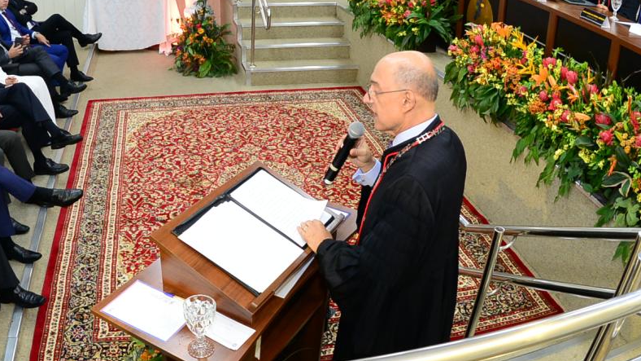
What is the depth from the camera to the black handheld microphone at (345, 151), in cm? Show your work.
Edge pixels: (360, 121), (328, 184)
True size across the view ≈ 27.7 cm
Size in pixels = √((360 - 328)² + (184 - 121)²) = 71 px
Focal length ≈ 730 px
Distance = focal length × true size / size in pixels = 730 × 27.7 / 71 = 284.8 cm
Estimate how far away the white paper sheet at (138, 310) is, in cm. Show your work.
Edge pixels: (114, 298), (183, 327)
True size across the view ≈ 23.0 cm
Size in pixels = √((183 - 114)² + (327 - 298)²) = 75 px
Distance = focal length × true size / size in pixels = 730 × 23.0 / 75 = 223.9 cm
